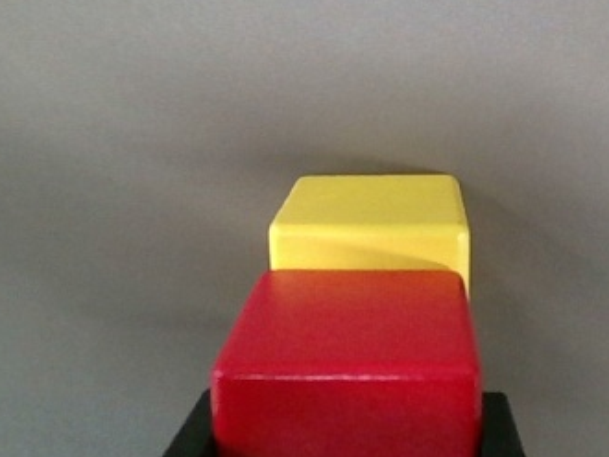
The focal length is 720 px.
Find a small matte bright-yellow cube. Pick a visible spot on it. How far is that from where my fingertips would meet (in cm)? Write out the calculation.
Where the fingertips would meet: pixel (354, 429), depth ≈ 16.4 cm
Small matte bright-yellow cube: pixel (342, 223), depth ≈ 18.1 cm
Ahead = object depth − fingertip depth = 18.1 − 16.4 = 1.7 cm
Right of the fingertips ≈ -0.4 cm
Down from the fingertips ≈ -4.6 cm
Total distance = √(ahead² + right² + down²) = √(1.7² + (-0.4)² + (-4.6)²) = 4.9 cm
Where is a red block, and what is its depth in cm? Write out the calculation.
Pixel: (346, 373)
Edge pixels: (214, 429), (478, 429)
Apparent span = 478 − 214 = 264 px
Physical span ≈ 4.9 cm
Depth = focal length × physical span ÷ apparent span = 720 × 4.9 ÷ 264 = 13.4 cm
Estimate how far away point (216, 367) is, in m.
0.134
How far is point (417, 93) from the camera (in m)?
0.216
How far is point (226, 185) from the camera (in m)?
0.224
